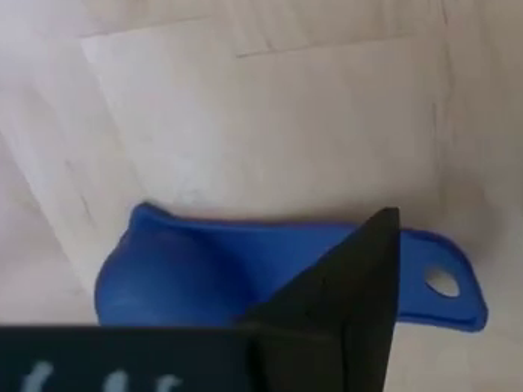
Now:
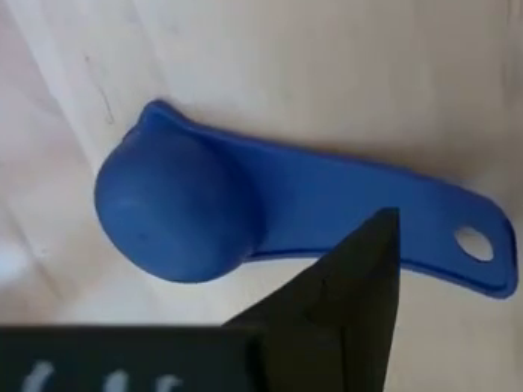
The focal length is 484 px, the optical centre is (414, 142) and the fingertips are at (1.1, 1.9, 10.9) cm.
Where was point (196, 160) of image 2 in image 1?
[185, 252]
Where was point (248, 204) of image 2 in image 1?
[237, 283]
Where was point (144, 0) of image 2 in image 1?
[121, 114]
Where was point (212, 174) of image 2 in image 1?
[201, 262]
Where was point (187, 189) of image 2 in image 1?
[180, 279]
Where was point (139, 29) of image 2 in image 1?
[117, 138]
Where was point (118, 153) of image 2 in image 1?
[115, 256]
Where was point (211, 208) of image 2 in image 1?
[204, 292]
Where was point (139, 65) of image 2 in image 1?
[118, 169]
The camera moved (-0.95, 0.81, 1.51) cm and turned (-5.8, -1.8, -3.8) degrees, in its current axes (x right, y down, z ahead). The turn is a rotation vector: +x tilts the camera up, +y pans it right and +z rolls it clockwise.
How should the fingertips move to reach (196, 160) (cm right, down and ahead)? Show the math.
Match in image 1: (185, 252)
Lens distortion: small
With the camera's turn undone = (185, 252) rotated by (5.8, 1.8, 3.8) degrees = (202, 186)
Disparity in y = 186 - 160 = 26 px
Pixels from centre = 186 - 142 = 44 px
Depth = (focal length * move down - pixels from centre * move ahead) / disparity = (484 * 0.81 - 44 * 1.51) / 26 = (392.04 - 66.44) / 26 = 325.6 / 26 = 12.5 cm
Right of the camera = (x - centre x) * depth / focal length = (196 - 414) * 12.5 / 484 = -5.6 cm
Down from the camera = (y - centre y) * depth / focal length = (160 - 142) * 12.5 / 484 = 0.5 cm
Offset = (right, down, depth) - fingertips = (-5.6, 0.5, 12.5) - (1.1, 1.9, 10.9) = (-6.7, -1.4, 1.6) cm
Would the fingertips close on that exact spot? no
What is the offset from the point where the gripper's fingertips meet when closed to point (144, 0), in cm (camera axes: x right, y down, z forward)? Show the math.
Match in image 1: (121, 114)
Lens distortion: small
With the camera's turn undone = (121, 114) rotated by (5.8, 1.8, 3.8) degrees = (142, 47)
Disparity in y = 47 - 0 = 47 px
Pixels from centre = 47 - 142 = -95 px
Depth = (focal length * move down - pixels from centre * move ahead) / disparity = (484 * 0.81 - (-95) * 1.51) / 47 = (392.04 - (-143.45)) / 47 = 535.49 / 47 = 11.4 cm
Right of the camera = (x - centre x) * depth / focal length = (144 - 414) * 11.4 / 484 = -6.4 cm
Down from the camera = (y - centre y) * depth / focal length = (0 - 142) * 11.4 / 484 = -3.3 cm
Offset = (right, down, depth) - fingertips = (-6.4, -3.3, 11.4) - (1.1, 1.9, 10.9) = (-7.5, -5.2, 0.5) cm
Would the fingertips close on that exact spot? no
